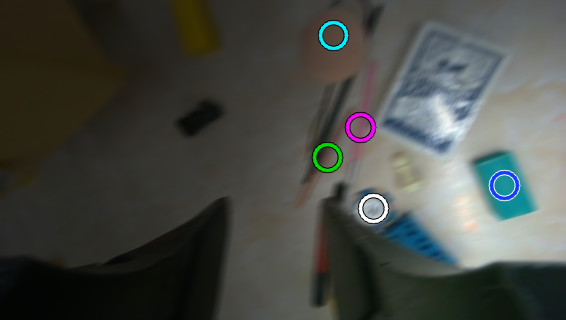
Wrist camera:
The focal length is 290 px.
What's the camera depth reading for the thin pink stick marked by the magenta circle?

10.0 in

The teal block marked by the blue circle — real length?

2.1 in

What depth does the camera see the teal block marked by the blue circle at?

8.7 in

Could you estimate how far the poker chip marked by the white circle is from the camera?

10.4 in

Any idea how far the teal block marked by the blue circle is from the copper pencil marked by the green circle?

5.5 in

